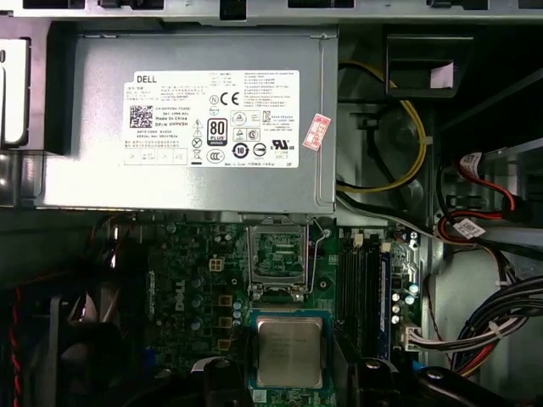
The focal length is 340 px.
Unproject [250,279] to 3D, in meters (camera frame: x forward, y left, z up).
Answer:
(0.276, 0.017, -0.059)

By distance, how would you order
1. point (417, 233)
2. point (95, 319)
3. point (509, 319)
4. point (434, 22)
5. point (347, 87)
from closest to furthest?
1. point (434, 22)
2. point (95, 319)
3. point (509, 319)
4. point (347, 87)
5. point (417, 233)

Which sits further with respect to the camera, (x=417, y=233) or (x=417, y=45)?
(x=417, y=233)

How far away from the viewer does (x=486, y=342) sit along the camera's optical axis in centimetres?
22.0

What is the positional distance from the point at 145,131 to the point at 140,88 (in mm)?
19

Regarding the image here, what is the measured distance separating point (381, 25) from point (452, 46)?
0.03 m

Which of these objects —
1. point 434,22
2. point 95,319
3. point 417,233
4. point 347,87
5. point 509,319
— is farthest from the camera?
point 417,233

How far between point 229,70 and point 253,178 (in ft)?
0.16

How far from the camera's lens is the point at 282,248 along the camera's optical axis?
0.28 m

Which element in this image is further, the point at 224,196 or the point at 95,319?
the point at 95,319

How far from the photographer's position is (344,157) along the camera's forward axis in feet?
0.97

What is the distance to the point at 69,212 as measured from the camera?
7.63 inches

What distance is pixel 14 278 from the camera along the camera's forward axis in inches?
6.07

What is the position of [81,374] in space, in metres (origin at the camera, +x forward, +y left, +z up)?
(0.172, 0.099, -0.086)

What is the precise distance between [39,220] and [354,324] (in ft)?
0.77

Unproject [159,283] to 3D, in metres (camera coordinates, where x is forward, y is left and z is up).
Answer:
(0.288, 0.096, -0.065)

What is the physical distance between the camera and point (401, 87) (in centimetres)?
15.0

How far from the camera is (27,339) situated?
0.473 feet

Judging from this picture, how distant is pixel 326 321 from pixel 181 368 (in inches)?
7.36

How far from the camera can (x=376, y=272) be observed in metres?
0.27

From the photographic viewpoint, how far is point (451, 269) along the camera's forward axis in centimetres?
29.1

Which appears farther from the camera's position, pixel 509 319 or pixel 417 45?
pixel 509 319

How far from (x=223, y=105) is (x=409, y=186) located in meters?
0.20
